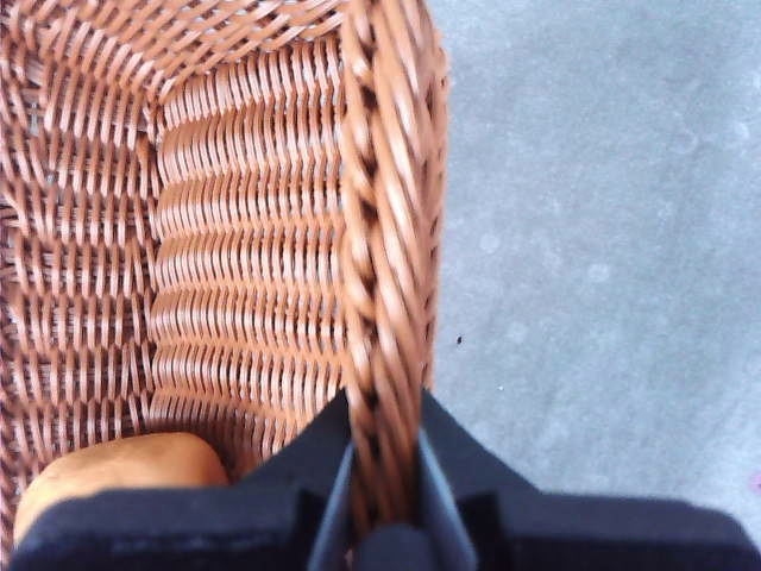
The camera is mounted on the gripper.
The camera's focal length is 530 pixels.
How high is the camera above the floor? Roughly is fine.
~0.31 m.
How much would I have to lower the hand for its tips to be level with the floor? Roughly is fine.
~0.18 m.
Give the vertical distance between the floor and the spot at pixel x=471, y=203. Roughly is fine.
~0.00 m.
